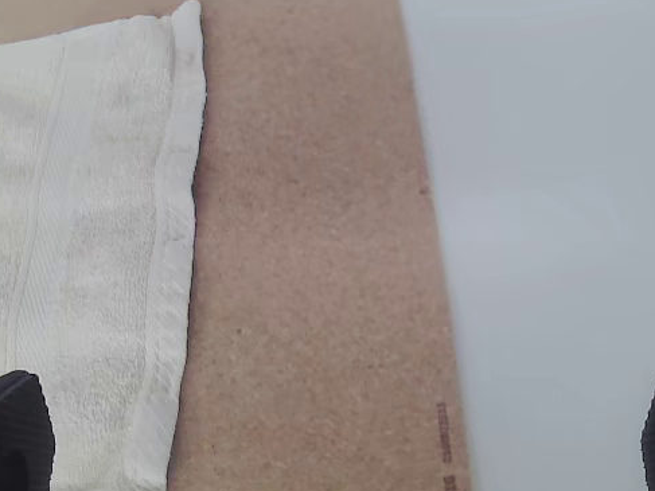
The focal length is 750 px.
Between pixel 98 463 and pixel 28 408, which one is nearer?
pixel 28 408

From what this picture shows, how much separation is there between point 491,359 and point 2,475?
0.227m

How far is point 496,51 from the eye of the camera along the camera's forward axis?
361mm

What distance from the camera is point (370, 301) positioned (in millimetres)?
302

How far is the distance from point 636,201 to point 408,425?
0.146 meters

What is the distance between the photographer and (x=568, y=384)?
278mm

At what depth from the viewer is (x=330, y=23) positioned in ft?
1.237

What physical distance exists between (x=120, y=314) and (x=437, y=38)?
0.686 ft

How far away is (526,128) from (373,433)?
6.31 inches

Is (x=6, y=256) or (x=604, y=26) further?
(x=604, y=26)

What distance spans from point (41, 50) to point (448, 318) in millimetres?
282

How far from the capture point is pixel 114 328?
30.3 cm

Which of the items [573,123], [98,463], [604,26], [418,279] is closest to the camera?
[98,463]

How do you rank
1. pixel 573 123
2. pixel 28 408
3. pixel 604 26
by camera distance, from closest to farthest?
pixel 28 408, pixel 573 123, pixel 604 26

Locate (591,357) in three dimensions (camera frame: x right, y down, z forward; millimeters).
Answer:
(106, 46, 282)

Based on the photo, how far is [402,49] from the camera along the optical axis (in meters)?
0.364

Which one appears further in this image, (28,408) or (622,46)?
(622,46)

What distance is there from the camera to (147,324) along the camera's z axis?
302 millimetres

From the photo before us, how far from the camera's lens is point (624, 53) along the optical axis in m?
0.354

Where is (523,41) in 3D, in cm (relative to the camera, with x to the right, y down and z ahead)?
(10.1, -10.7, 36.3)

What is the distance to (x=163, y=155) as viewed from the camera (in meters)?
0.342

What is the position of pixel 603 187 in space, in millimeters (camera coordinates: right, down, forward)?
(125, -26, 317)

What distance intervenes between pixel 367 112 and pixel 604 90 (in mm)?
120
